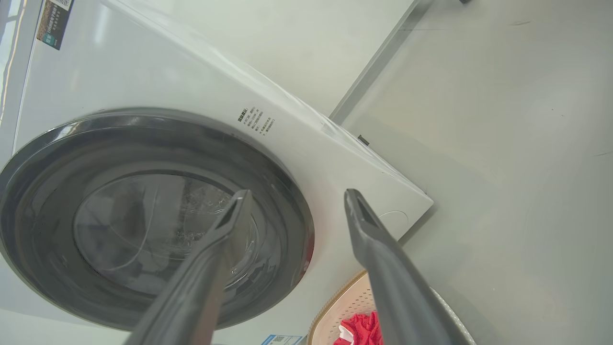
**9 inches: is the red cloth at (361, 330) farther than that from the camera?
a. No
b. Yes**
b

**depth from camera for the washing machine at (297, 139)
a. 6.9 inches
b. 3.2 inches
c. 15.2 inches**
c

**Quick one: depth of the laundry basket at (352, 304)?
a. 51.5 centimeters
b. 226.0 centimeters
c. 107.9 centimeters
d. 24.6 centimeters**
a

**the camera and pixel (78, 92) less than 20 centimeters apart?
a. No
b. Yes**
a

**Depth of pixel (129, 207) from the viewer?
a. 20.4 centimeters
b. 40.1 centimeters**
b

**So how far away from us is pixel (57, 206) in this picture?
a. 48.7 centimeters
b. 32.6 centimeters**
b

